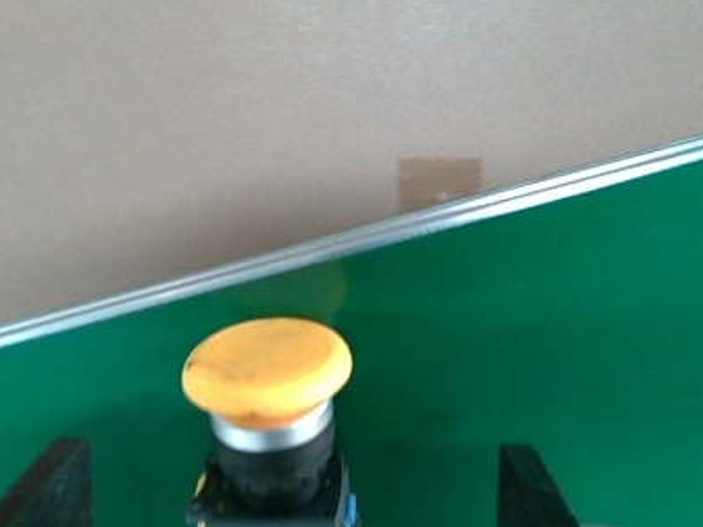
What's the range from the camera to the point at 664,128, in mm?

237 mm

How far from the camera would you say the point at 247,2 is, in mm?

232 mm

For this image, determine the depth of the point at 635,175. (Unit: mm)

170 mm

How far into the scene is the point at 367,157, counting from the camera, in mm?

242 mm

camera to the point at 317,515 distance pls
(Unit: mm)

156 mm

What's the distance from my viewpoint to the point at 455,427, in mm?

186 mm

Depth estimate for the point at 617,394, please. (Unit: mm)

183 mm

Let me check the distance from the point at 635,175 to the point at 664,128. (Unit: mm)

80 mm

